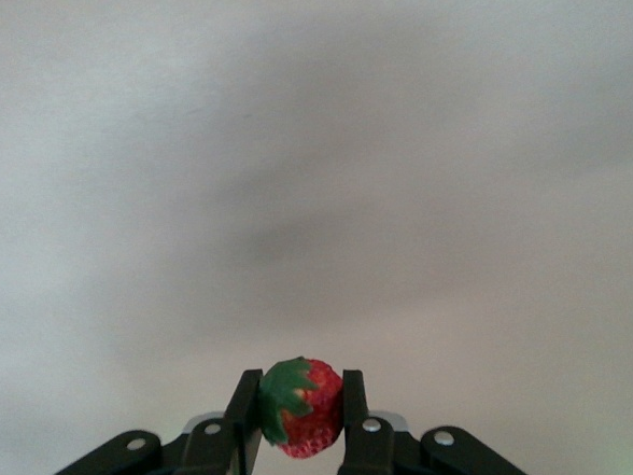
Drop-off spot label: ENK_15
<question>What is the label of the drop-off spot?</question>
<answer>The drop-off spot is labelled ENK_15.</answer>
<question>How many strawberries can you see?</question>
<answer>Just one.</answer>
<question>how far is the point at (376, 134) from the green leafy cap at (298, 407) in real life
Measure in cm.</question>
<answer>21.9</answer>
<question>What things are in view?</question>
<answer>There is a red strawberry with green leaves, a black two-fingered gripper, and a plain pale grey background.</answer>
<question>When you look at this photo, can you tell me which of the two, the green leafy cap at (298, 407) or the point at (55, 30), is positioned farther away from the camera that took it?</question>
<answer>point at (55, 30)</answer>
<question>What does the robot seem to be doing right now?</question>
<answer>It seems to be holding a piece of fruit between its gripper fingers.</answer>
<question>Under 17 centimeters from the camera, the point at (376, 134)? True or false?</question>
<answer>false</answer>
<question>I'm trying to figure out if the point at (103, 403) or the point at (458, 128) is closer to the camera. Which?</question>
<answer>point at (458, 128)</answer>
